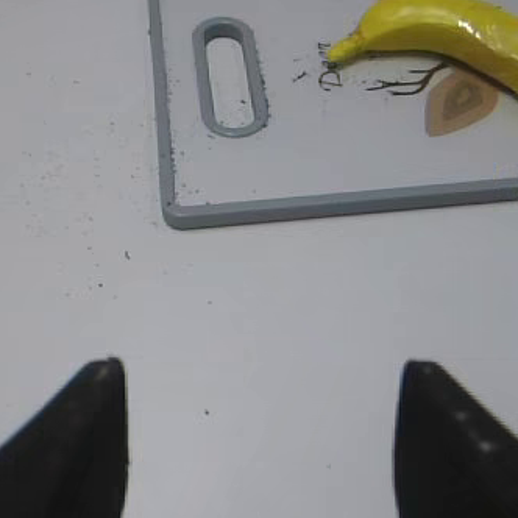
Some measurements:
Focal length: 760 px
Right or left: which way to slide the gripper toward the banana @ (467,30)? right
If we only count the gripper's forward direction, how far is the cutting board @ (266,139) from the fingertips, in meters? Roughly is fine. 0.34 m
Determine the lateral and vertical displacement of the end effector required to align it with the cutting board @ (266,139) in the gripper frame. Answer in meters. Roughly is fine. right by 0.01 m, then down by 0.04 m
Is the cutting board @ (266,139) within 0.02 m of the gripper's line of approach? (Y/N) N
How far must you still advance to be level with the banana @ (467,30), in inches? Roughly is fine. 15 in
